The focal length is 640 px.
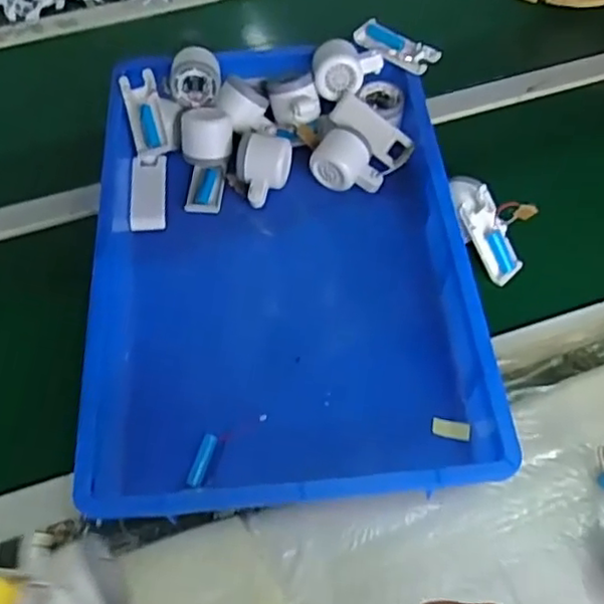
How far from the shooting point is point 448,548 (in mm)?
560

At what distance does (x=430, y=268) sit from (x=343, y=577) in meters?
0.324

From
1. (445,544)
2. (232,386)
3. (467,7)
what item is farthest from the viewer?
(467,7)

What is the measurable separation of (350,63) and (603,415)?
476 mm

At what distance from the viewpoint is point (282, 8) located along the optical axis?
99.1cm

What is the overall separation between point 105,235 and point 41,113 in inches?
12.88

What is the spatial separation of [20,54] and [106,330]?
546 millimetres

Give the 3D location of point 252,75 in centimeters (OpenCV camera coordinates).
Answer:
(-6.1, -27.9, 79.0)

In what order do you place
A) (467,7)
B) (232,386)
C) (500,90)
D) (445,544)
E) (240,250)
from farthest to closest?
(467,7)
(500,90)
(240,250)
(232,386)
(445,544)

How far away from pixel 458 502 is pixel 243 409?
0.214 m

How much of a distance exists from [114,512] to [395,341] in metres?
0.306

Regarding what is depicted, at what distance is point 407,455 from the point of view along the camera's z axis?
0.588m

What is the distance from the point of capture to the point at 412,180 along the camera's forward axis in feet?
2.398

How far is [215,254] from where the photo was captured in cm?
70.7

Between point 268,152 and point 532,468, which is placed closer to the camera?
point 532,468

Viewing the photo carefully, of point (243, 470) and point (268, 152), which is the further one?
point (268, 152)

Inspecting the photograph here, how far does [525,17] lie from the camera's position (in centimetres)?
98.8

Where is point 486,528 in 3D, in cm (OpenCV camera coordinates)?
(16.4, 20.0, 56.8)

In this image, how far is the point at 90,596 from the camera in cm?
40.0

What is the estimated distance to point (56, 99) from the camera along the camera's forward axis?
0.875 m

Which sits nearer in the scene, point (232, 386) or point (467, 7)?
point (232, 386)

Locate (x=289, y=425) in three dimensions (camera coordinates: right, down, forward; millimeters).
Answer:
(-11, 117, 608)

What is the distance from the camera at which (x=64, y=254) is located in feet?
2.465
